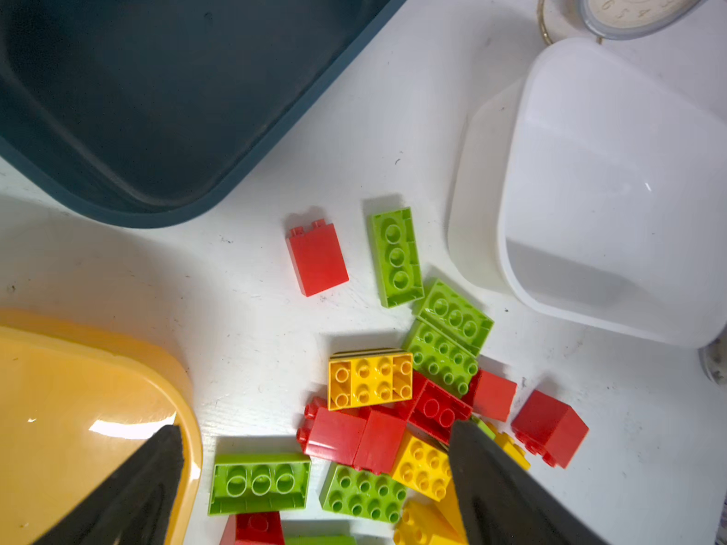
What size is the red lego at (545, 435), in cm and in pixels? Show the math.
Actual size ~ 4.6 cm
Edges: (533, 453), (567, 404)
Apparent size = sqrt((567 - 533)**2 + (453 - 404)**2) = 60 px
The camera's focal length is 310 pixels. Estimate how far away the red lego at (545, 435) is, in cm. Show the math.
Depth = focal length * actual size / apparent size = 310 * 4.6 / 60 = 23.8 cm
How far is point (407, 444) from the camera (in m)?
0.228
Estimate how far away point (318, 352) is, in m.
0.226
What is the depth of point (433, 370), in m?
0.240
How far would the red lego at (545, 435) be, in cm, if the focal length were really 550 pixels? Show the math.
Depth = focal length * actual size / apparent size = 550 * 4.6 / 60 = 42.2 cm
